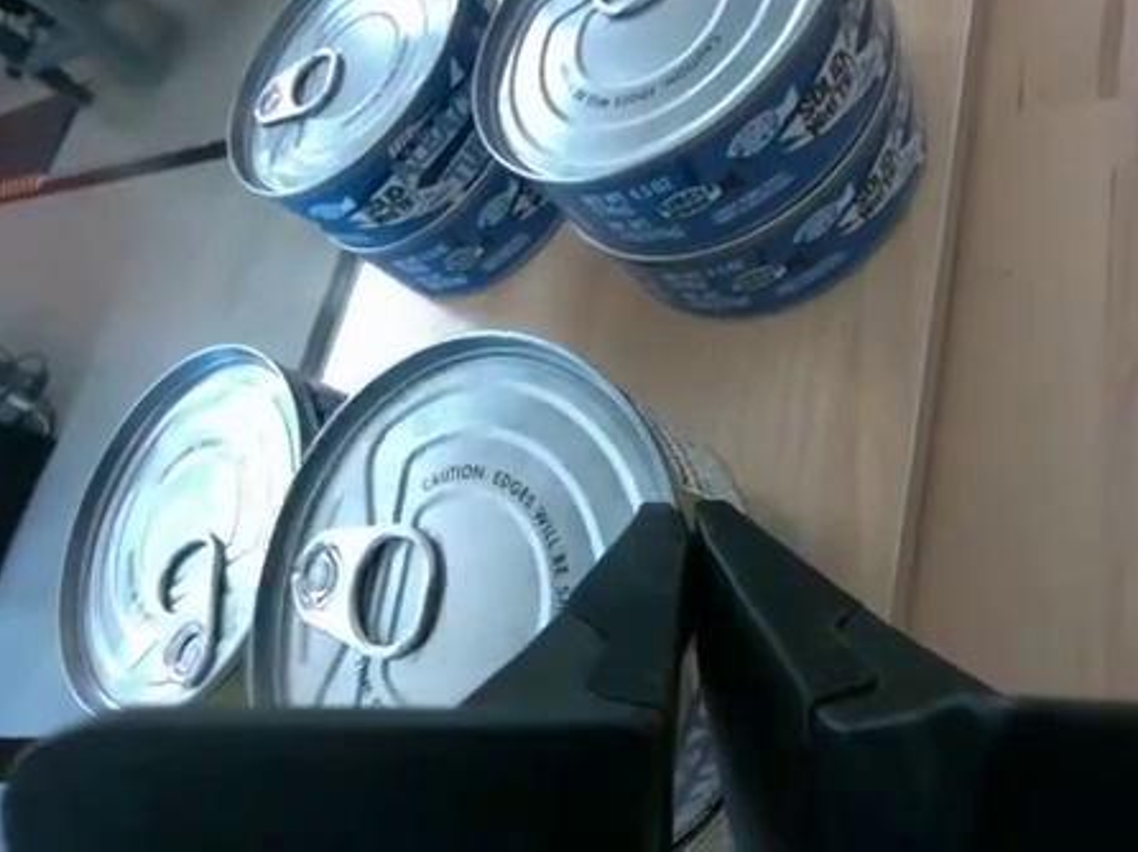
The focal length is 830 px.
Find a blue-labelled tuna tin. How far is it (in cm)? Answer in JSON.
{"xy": [679, 72], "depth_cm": 15.0}
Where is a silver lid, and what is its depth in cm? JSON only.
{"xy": [651, 21], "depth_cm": 16.1}
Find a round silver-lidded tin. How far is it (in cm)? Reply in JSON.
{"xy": [488, 465], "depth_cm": 13.0}
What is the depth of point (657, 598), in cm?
7.6
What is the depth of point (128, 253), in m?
2.509
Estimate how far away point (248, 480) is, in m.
0.172
